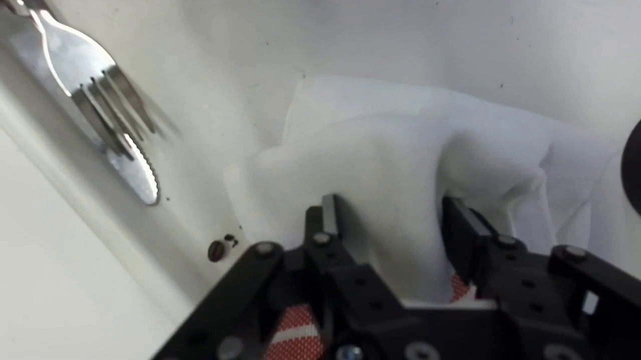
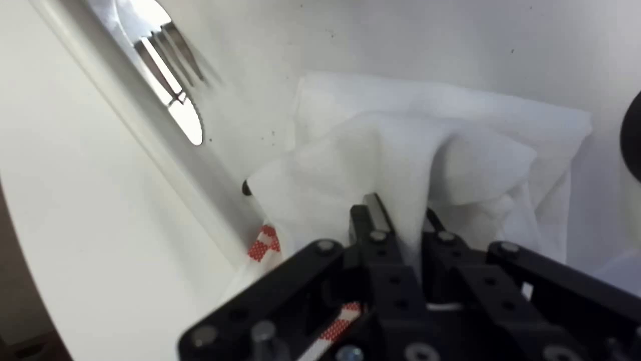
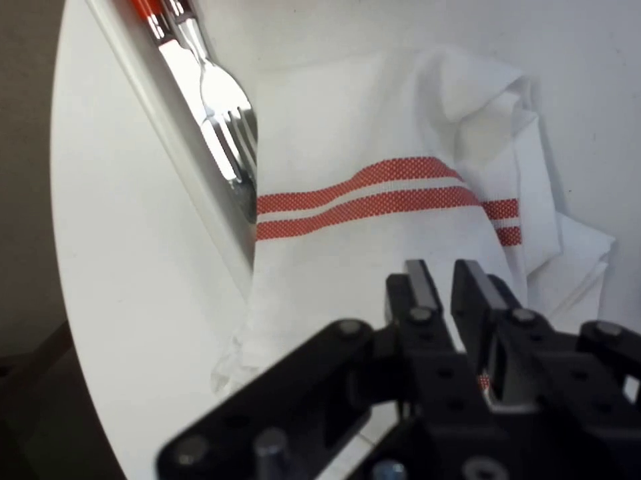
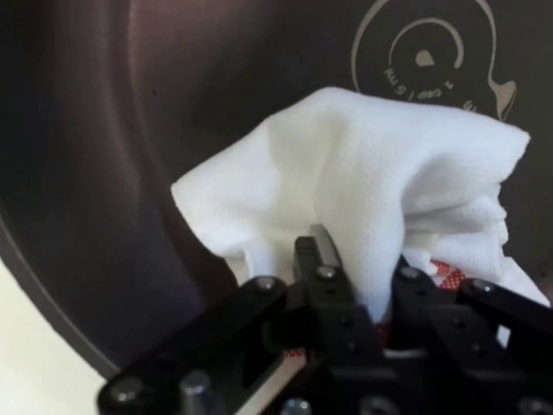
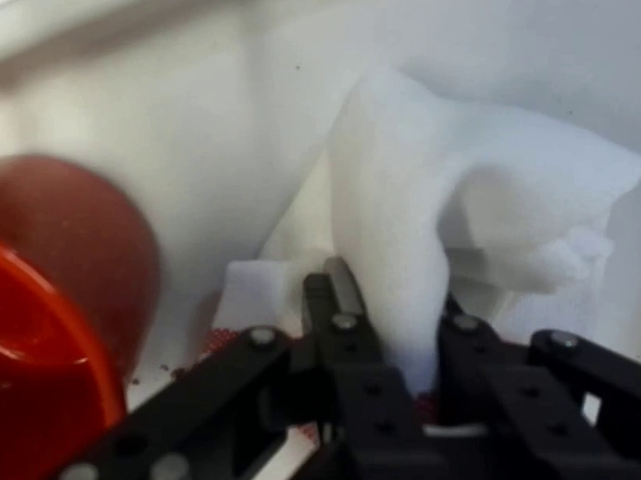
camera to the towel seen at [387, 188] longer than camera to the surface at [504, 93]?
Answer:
no
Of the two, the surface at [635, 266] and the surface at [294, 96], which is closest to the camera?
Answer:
the surface at [294, 96]
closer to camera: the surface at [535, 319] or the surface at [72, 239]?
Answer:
the surface at [72, 239]
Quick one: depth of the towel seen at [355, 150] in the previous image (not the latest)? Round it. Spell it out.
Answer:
fourteen centimetres
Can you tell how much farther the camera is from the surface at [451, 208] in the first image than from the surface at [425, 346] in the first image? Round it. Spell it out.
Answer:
eight centimetres
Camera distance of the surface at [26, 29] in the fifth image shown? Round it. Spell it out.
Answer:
fifteen centimetres
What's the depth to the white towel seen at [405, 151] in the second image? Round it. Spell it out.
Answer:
fourteen centimetres
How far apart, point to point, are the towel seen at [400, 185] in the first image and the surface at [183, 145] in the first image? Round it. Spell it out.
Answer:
eleven centimetres
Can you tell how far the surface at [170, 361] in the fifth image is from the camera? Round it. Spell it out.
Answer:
twenty centimetres
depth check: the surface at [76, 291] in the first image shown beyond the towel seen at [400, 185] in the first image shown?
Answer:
yes
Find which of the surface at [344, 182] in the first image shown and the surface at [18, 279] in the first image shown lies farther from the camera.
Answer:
the surface at [18, 279] in the first image shown
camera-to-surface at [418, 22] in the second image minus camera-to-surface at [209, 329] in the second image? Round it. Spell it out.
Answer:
twelve centimetres
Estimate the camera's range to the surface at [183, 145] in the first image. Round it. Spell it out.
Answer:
nineteen centimetres
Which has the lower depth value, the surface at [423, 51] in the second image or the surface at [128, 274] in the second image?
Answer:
the surface at [423, 51] in the second image
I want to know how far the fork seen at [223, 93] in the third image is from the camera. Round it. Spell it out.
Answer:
twenty-nine centimetres
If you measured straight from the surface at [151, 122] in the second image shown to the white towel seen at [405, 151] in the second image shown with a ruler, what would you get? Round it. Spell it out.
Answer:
fourteen centimetres
